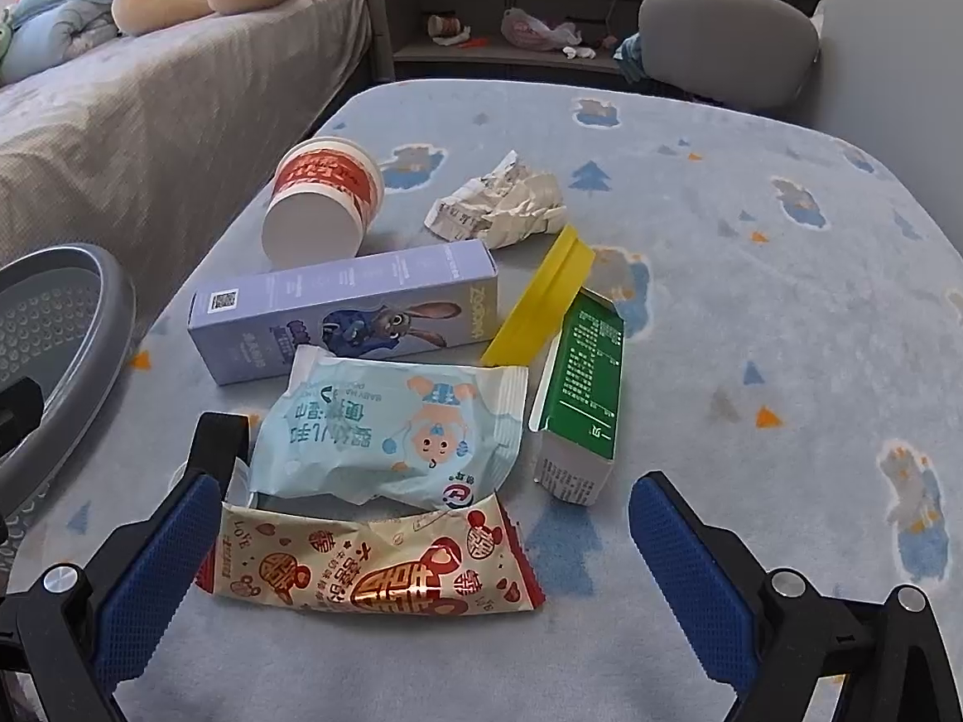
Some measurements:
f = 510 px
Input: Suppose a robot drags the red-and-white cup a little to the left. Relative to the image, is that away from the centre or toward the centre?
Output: Away from the centre
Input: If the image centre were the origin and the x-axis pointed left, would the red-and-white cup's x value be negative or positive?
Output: Positive
